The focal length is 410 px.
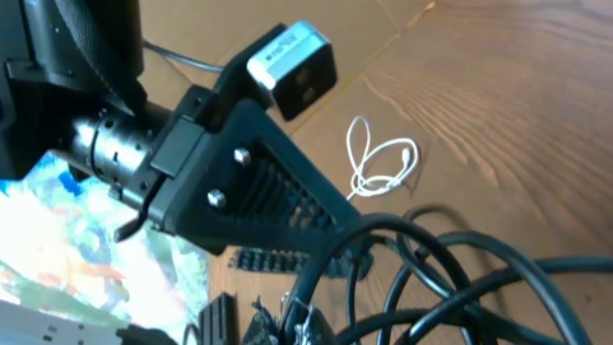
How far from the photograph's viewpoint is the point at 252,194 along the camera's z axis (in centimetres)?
17.4

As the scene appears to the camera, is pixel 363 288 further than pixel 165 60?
No

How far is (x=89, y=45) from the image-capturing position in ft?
0.623

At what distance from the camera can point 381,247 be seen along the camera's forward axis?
50.1 centimetres

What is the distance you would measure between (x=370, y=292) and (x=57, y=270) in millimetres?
859

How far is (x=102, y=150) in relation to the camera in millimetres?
213

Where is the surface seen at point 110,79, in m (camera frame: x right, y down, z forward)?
(-0.098, -0.046, 0.201)

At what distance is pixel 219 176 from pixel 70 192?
2.901 ft

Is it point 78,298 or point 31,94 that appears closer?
point 31,94

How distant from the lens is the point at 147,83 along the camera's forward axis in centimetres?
83.9

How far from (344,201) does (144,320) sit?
3.554 ft

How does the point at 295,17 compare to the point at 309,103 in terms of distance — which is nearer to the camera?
the point at 309,103

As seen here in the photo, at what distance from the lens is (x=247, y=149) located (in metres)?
0.174

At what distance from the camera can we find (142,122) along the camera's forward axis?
0.691 feet

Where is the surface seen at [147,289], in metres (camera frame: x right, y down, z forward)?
(-0.416, 0.306, 1.038)

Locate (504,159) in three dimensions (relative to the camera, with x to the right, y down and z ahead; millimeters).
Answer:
(214, -13, 465)

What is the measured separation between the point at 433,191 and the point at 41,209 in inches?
33.81

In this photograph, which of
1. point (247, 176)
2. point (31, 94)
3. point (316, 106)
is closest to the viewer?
point (247, 176)

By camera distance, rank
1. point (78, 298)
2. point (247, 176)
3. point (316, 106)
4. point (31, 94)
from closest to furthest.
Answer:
point (247, 176) < point (31, 94) < point (316, 106) < point (78, 298)

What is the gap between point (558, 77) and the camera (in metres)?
0.494

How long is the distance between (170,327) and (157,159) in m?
1.065

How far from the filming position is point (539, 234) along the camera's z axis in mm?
378

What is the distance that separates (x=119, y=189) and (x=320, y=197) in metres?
0.114
